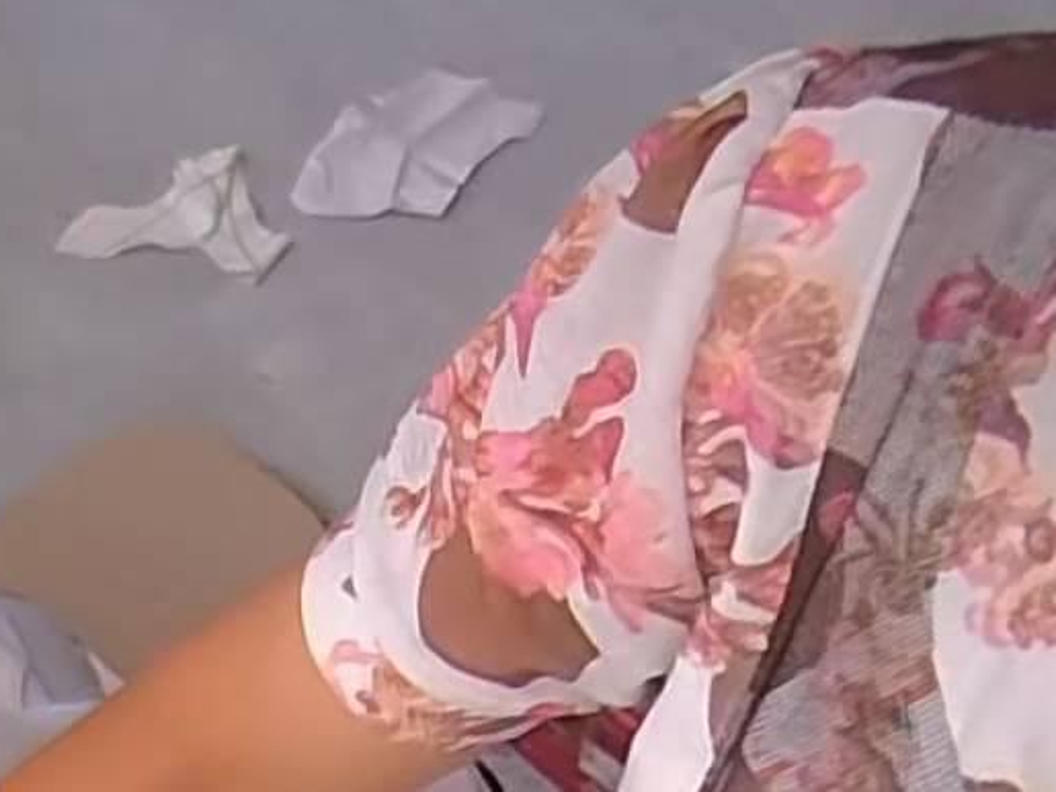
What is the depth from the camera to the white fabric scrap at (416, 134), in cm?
136.2
